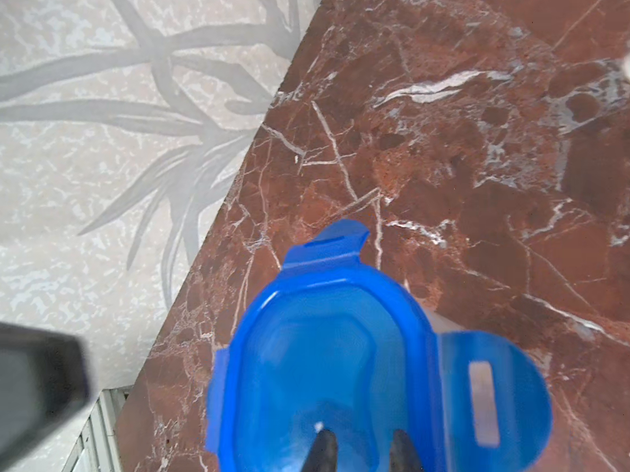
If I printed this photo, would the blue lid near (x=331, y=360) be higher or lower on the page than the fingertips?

higher

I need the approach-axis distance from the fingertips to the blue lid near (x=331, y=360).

2.7 centimetres

